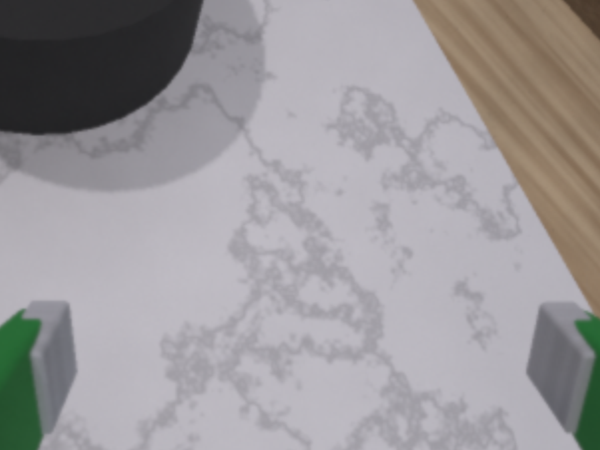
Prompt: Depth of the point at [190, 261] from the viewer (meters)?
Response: Depth: 0.204 meters.

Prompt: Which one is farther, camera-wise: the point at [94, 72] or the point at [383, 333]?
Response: The point at [383, 333], I'd say.

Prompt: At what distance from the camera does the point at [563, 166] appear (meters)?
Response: Close to 0.266 meters.

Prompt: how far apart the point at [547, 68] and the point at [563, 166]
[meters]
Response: They're about 0.043 meters apart.

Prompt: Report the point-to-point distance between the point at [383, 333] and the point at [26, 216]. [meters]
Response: About 0.115 meters apart.

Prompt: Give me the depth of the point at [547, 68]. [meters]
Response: Depth: 0.282 meters.

